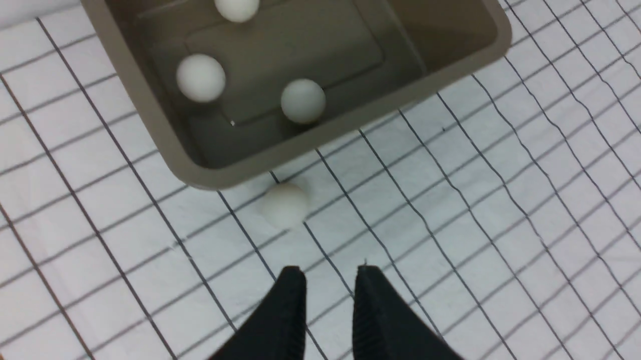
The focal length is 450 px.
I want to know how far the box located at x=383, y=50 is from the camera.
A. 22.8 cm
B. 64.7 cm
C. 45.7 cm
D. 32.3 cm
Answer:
C
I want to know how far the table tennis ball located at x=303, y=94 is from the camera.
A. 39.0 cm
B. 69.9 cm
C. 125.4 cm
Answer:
A
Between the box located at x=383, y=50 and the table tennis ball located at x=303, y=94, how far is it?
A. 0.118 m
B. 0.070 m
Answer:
A
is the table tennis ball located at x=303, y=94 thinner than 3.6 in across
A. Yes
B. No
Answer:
A
